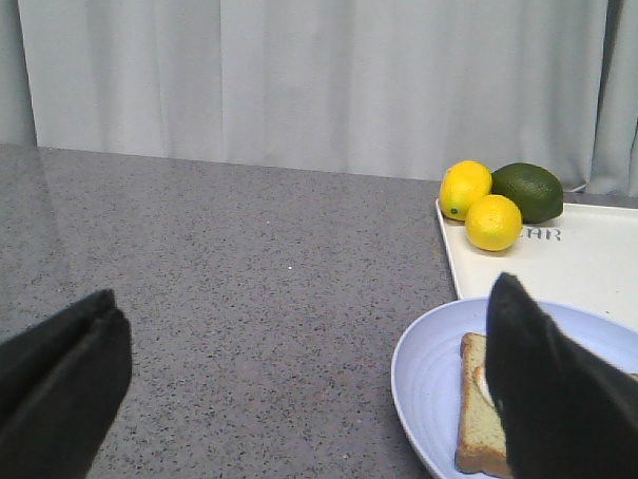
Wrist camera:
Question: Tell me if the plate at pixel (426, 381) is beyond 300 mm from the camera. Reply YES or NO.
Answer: YES

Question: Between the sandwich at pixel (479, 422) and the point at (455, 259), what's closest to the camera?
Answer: Pretty sure it's the sandwich at pixel (479, 422).

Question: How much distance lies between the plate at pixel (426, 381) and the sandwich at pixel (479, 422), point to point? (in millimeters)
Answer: Close to 59 mm.

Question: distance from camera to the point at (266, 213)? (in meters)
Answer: Its depth is about 0.631 m.

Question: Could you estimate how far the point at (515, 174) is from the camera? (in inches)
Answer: 24.4 in.

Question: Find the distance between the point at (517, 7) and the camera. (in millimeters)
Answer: That's 641 mm.

